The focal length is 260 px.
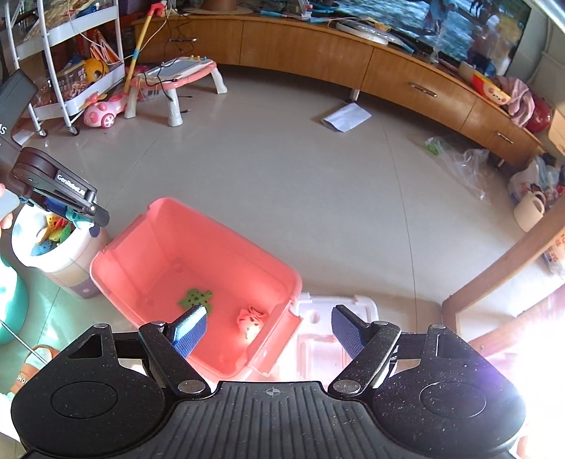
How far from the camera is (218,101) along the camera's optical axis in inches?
35.40

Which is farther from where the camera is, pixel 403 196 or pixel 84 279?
pixel 403 196

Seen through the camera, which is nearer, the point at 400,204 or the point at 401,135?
the point at 400,204

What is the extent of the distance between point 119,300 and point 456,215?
3.154 feet

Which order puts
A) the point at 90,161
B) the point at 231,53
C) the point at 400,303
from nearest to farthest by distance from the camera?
the point at 400,303 → the point at 90,161 → the point at 231,53

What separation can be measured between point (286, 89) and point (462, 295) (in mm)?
1051

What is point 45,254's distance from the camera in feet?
0.963

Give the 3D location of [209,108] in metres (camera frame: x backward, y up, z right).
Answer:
(-0.866, 0.521, -0.225)

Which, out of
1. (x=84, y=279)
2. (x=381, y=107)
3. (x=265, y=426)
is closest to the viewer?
(x=265, y=426)

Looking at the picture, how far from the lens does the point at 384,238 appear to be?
62.9 cm

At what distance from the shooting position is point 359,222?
2.120ft

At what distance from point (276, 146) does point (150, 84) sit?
0.482 metres

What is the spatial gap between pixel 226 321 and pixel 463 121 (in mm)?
1254

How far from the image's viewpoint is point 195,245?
1.492ft

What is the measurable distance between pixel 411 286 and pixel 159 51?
130.8cm

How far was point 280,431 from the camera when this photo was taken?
0.042 m

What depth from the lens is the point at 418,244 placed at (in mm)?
637

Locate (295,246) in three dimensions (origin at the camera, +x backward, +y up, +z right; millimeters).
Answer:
(-583, 3, 57)

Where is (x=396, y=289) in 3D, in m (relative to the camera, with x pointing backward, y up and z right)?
(-0.554, -0.095, 0.291)

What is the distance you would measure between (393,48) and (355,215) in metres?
0.757

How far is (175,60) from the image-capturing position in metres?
0.805

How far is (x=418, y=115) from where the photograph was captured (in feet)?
3.633

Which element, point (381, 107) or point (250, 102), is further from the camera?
point (381, 107)
